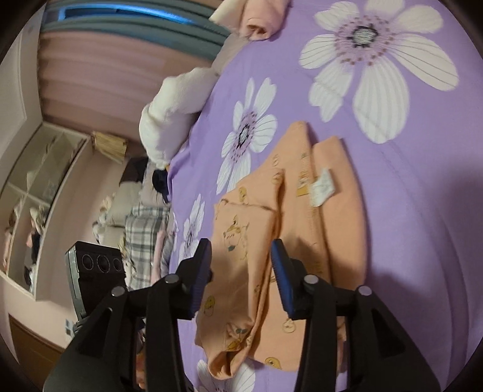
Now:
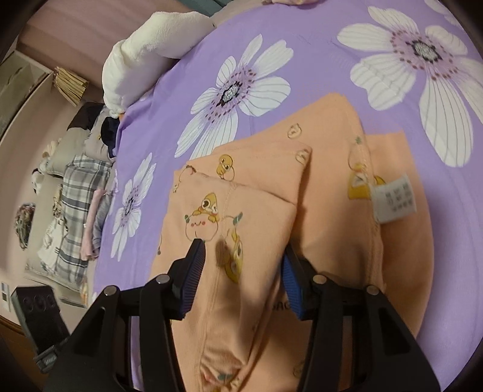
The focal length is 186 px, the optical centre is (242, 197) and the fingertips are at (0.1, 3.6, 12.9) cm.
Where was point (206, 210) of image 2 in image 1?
[234, 226]
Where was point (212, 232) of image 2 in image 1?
[238, 239]
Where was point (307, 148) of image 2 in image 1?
[280, 171]
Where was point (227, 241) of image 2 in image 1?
[244, 242]
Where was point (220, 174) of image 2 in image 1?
[241, 201]
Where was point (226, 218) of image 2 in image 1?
[242, 228]
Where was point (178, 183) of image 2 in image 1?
[217, 213]
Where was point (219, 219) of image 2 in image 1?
[240, 230]
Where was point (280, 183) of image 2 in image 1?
[267, 199]
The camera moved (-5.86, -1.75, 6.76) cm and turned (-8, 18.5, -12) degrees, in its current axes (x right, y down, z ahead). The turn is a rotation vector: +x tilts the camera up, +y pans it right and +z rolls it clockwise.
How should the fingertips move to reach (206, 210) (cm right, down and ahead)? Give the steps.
In image 1: (234, 226)
Lens distortion: small
Without the rotation = (234, 226) rotated by (8, -18.5, 12) degrees = (168, 192)
Shift in x = 168 - 206 = -38 px
Pixels from centre = 168 - 242 = -74 px
Depth = (focal length * move right - pixels from centre * move ahead) / shift = (186 * (-5.86) - (-74) * 6.76) / (-38) = (-1089.96 - (-500.24)) / (-38) = -589.72 / (-38) = 15.5 cm
Right of the camera = (x - centre x) * depth / focal length = (206 - 242) * 15.5 / 186 = -3.0 cm
Down from the camera = (y - centre y) * depth / focal length = (210 - 197) * 15.5 / 186 = 1.1 cm
From the fingertips = (right, down, depth) - fingertips = (-3.0, 1.1, 15.5) - (0.1, 3.6, 12.9) = (-3.1, -2.5, 2.6) cm
Between the fingers? no
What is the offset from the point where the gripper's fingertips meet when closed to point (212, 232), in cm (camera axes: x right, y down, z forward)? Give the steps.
In image 1: (238, 239)
Lens distortion: small
Without the rotation = (238, 239) rotated by (8, -18.5, 12) degrees = (170, 206)
Shift in x = 170 - 212 = -42 px
Pixels from centre = 170 - 242 = -72 px
Depth = (focal length * move right - pixels from centre * move ahead) / shift = (186 * (-5.86) - (-72) * 6.76) / (-42) = (-1089.96 - (-486.72)) / (-42) = -603.24 / (-42) = 14.4 cm
Right of the camera = (x - centre x) * depth / focal length = (212 - 242) * 14.4 / 186 = -2.3 cm
Down from the camera = (y - centre y) * depth / focal length = (232 - 197) * 14.4 / 186 = 2.7 cm
From the fingertips = (right, down, depth) - fingertips = (-2.3, 2.7, 14.4) - (0.1, 3.6, 12.9) = (-2.4, -0.9, 1.5) cm
Between the fingers? no
